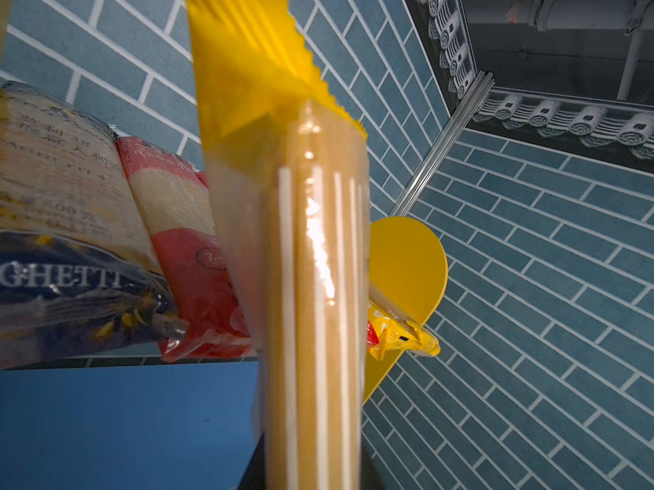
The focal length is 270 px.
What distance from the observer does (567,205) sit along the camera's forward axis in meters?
0.60

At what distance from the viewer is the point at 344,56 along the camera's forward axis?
1.635 feet

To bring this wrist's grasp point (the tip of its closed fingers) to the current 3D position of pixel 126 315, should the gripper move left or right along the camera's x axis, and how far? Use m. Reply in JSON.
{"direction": "left", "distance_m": 0.062}

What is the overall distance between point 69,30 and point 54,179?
0.28m

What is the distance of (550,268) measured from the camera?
23.17 inches

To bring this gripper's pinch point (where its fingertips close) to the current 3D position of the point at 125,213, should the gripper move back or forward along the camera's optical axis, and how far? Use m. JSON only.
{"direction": "forward", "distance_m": 0.041}

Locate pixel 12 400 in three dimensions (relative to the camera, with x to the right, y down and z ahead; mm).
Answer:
(-343, 156, 263)

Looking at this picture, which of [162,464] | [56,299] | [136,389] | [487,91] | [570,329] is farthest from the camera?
[487,91]

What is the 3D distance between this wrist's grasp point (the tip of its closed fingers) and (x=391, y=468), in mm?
758

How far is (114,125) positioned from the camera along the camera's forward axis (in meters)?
0.34

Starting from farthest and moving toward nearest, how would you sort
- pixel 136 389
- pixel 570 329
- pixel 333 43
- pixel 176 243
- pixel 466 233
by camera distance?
pixel 466 233
pixel 570 329
pixel 333 43
pixel 136 389
pixel 176 243

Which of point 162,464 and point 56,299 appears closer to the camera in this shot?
point 56,299

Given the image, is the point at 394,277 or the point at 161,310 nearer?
the point at 161,310

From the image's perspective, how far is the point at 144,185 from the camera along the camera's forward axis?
194mm

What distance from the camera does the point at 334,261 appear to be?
5.3 cm

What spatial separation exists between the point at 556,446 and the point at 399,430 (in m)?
0.31

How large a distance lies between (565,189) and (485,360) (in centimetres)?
37.0

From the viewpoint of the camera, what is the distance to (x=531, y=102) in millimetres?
695

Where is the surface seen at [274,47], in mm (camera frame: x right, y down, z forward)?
(-11, -37, 58)

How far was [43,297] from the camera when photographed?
71 millimetres

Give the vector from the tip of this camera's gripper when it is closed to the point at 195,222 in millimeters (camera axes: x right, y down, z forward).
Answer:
(-76, -71, 79)

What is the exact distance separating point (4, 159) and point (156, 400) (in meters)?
0.36

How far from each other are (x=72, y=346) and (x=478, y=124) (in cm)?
87.8

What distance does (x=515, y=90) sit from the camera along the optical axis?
0.72 m

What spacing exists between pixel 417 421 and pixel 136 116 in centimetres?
78.7

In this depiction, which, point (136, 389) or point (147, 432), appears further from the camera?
point (136, 389)

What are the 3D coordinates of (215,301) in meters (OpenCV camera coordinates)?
(-0.050, 0.024, 0.117)
